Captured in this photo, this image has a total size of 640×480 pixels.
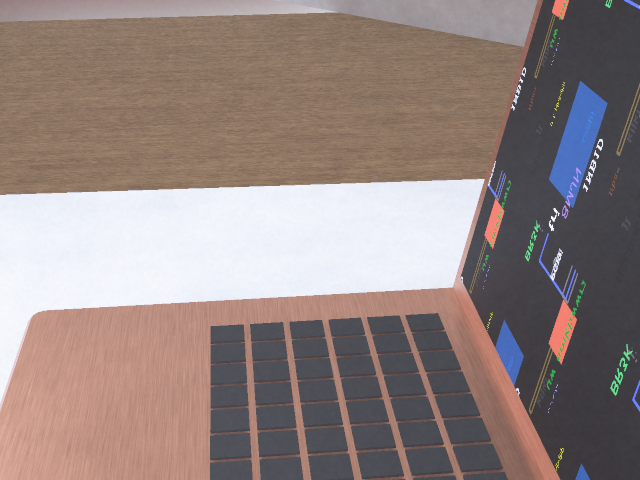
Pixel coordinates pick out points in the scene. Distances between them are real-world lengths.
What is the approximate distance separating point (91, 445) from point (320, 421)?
0.303 ft

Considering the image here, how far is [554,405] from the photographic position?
41.0cm

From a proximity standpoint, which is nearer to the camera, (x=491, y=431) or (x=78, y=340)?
(x=491, y=431)

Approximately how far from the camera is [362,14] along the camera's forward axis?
4371 mm

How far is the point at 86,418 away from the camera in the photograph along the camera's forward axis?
0.45m

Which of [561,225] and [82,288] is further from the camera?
[82,288]

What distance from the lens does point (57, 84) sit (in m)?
3.49

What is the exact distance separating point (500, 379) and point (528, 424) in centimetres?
4.2

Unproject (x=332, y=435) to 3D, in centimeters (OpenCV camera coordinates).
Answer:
(0.5, 7.8, 43.7)

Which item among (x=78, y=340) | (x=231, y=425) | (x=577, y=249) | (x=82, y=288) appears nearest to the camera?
(x=577, y=249)

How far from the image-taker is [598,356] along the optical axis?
1.248 feet

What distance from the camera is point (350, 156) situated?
2.78 meters

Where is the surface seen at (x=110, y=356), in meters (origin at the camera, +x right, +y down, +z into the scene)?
(-0.096, 0.054, 0.502)

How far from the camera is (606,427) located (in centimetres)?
36.5

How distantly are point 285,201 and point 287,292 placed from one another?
0.449ft

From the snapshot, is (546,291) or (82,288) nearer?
(546,291)

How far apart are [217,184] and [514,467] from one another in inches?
87.69

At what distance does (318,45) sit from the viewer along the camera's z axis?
12.881 feet

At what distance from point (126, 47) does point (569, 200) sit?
3.67m

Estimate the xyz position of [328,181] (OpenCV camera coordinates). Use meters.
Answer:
(0.020, -0.140, 2.615)

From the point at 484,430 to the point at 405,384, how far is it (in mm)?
47

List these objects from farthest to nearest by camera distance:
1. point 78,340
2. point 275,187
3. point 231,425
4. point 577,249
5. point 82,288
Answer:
point 275,187, point 82,288, point 78,340, point 231,425, point 577,249

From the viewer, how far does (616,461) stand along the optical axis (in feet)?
1.16
